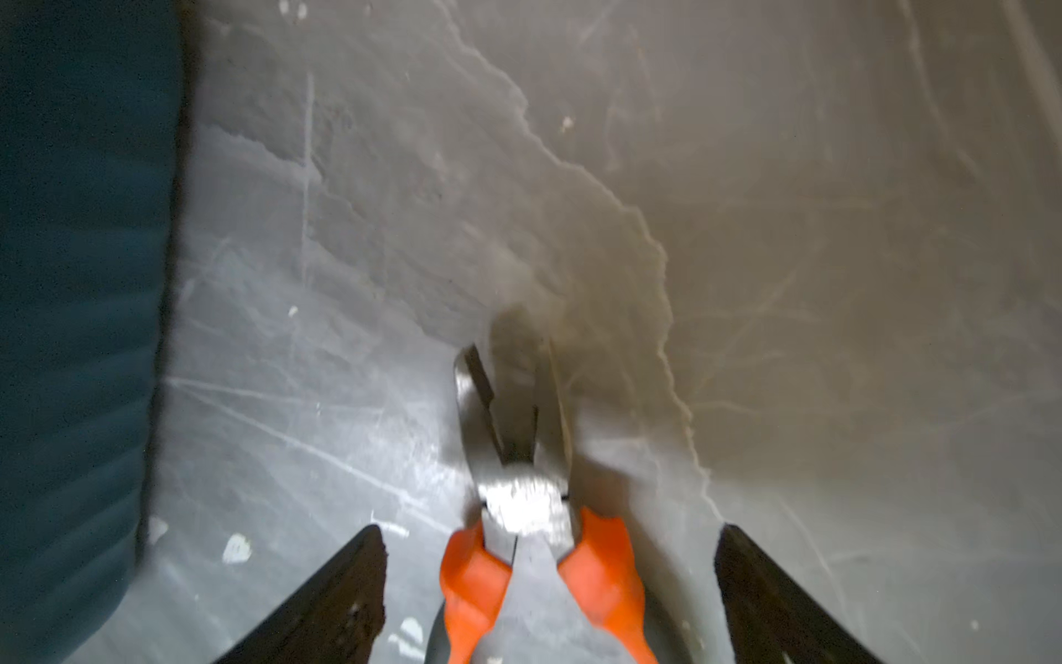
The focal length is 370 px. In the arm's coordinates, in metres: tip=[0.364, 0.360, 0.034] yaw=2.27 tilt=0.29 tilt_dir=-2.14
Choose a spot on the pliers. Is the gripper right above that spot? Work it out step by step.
Pliers: at (521, 473)
Where the gripper would land: (546, 529)
Gap right in the image ≈ -0.006 m
Gap up in the image ≈ 0.014 m
Image right, in the arm's axes = (cos(yaw), sin(yaw)) = (cos(2.27), sin(2.27)) = (-0.644, 0.765)
Image up, in the arm's axes = (-sin(yaw), cos(yaw)) = (-0.765, -0.644)
Move = gap right · image right + gap up · image up = -0.006 · (-0.644, 0.765) + 0.014 · (-0.765, -0.644) = (-0.007, -0.014) m
Target = tip + move = (0.364, 0.360) + (-0.007, -0.014) = (0.357, 0.346) m
Distance to move = √((-0.007)² + (-0.014)²) = 0.016 m
Lined up (within 0.02 m)? 0.016 < 0.02, so yes
